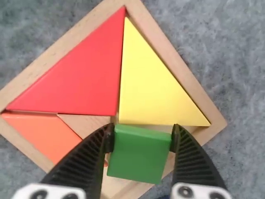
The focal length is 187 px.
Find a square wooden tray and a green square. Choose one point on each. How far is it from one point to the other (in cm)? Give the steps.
Square wooden tray: pixel (171, 62), depth ≈ 12.6 cm
Green square: pixel (138, 155), depth ≈ 11.9 cm
Gap in the image plane ≈ 6.4 cm
Depth gap = 12.6 − 11.9 = 0.7 cm
Distance = √(gap in the image plane² + depth gap²) = √(6.4² + 0.7²) = 6.4 cm
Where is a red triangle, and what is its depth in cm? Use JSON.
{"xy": [83, 79], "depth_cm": 11.8}
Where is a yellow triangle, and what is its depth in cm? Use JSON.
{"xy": [149, 91], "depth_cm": 12.6}
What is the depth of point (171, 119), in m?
0.13
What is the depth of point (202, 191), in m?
0.07
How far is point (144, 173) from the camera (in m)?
0.12
